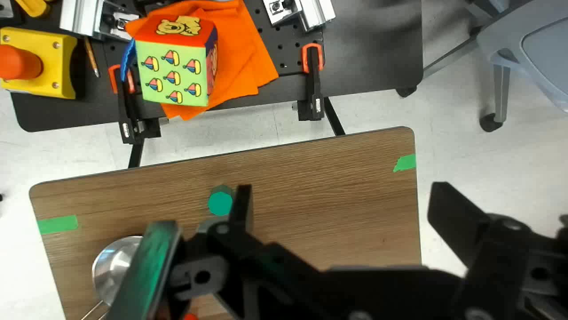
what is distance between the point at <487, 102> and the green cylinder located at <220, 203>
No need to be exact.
48 in
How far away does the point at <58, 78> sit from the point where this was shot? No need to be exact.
18 in
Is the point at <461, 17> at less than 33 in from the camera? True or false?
False
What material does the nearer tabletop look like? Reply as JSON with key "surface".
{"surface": "wood"}
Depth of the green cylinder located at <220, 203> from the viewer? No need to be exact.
20 in
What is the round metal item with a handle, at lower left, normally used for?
It looks like a piece of cookware, normally used for cooking or preparing food.
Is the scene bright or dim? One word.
Bright
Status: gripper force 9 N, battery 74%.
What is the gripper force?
The gripper force is 9 N.
